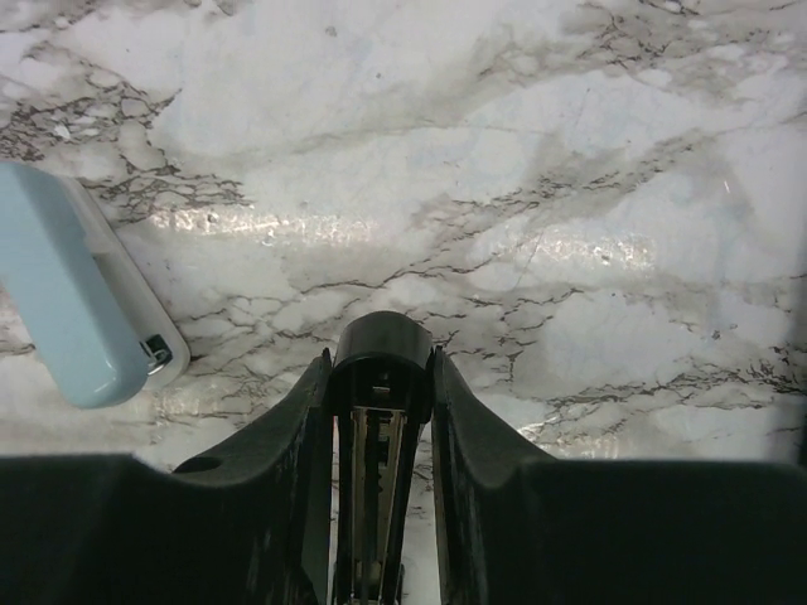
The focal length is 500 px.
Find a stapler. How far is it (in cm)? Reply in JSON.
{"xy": [107, 340], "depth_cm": 18.1}
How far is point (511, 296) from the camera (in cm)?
21.8
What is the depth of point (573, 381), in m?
0.220
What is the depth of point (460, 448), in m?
0.082
